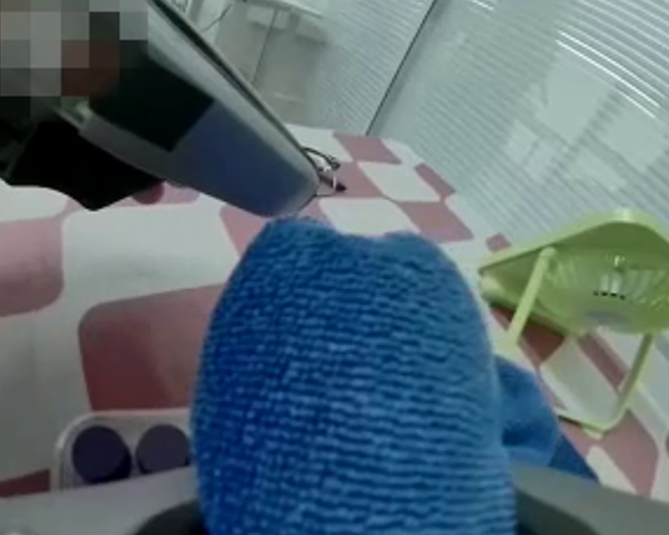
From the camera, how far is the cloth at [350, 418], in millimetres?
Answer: 56mm.
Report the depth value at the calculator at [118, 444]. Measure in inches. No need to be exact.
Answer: Roughly 4in from the viewpoint.
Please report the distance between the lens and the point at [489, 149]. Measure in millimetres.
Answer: Looks like 772mm.
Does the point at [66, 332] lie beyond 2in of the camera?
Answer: yes
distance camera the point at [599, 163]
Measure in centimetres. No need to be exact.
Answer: 57cm.
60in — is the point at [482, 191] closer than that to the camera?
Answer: yes
